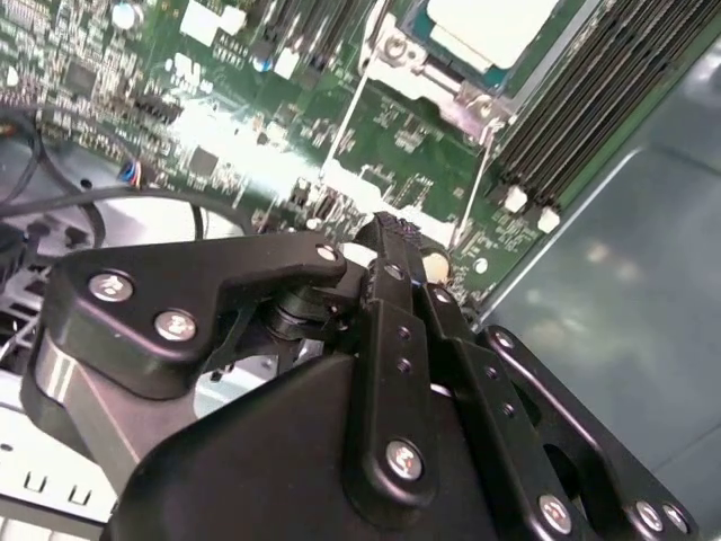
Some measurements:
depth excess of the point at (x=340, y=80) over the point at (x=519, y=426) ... 10.8 cm
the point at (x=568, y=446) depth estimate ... 9.8 cm
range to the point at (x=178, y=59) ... 18.4 cm
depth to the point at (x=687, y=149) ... 17.6 cm
